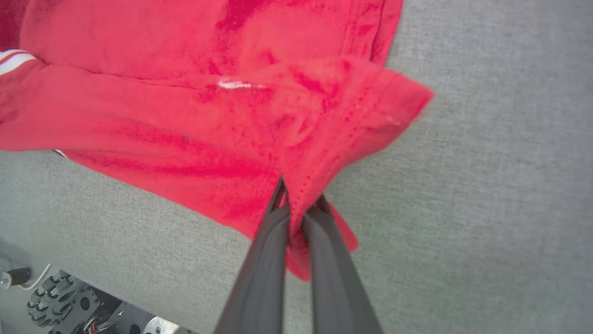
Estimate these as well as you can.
distance from camera to the point at (168, 195) - 15.5 cm.
viewer distance to the point at (446, 275) - 12.0 cm.
lens-to-point at (514, 266) distance - 11.3 cm.
the point at (356, 185) depth from viewpoint - 12.8 cm.
range to the point at (444, 127) - 12.1 cm.
depth to the point at (165, 179) - 15.5 cm.
distance from the point at (356, 185) to the point at (446, 275) - 6.8 cm.
